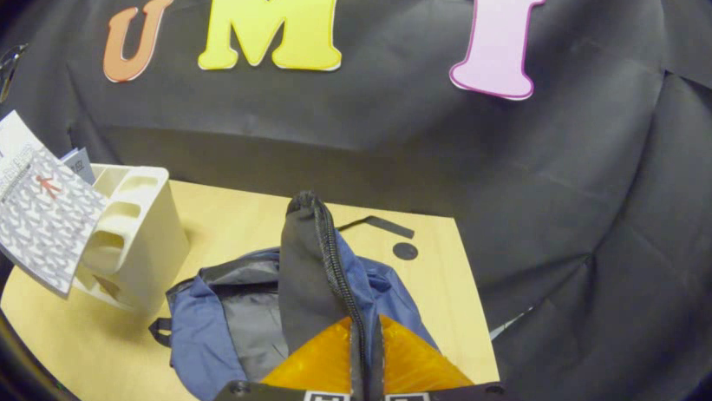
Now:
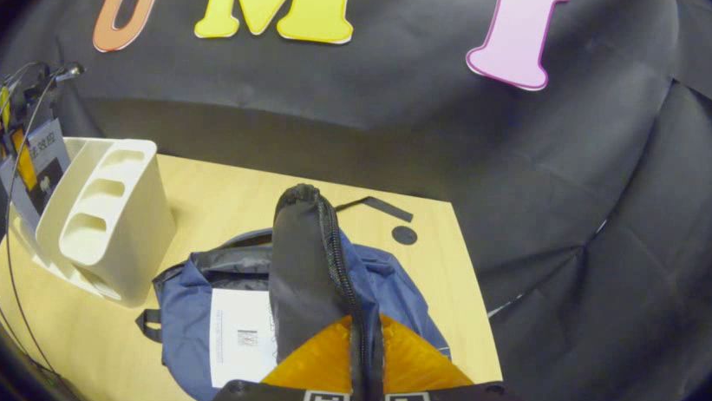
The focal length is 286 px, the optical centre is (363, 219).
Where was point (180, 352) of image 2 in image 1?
[188, 356]
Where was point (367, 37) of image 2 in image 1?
[355, 62]
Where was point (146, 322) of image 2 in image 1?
[158, 329]
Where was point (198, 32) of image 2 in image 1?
[201, 64]
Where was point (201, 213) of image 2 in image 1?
[213, 234]
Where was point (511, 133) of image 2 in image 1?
[504, 144]
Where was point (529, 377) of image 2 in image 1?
[542, 388]
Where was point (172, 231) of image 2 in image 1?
[186, 249]
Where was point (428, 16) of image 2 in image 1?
[410, 36]
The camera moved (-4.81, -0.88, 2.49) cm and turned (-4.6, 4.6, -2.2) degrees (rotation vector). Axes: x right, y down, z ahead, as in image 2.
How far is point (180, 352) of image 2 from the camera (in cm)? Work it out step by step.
In image 1: (188, 356)
Lens distortion: too large to triangulate
Estimated depth ≈ 28.8 cm
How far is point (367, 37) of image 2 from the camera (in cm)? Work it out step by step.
In image 1: (355, 62)
Lens distortion: too large to triangulate
Estimated depth ≈ 43.8 cm
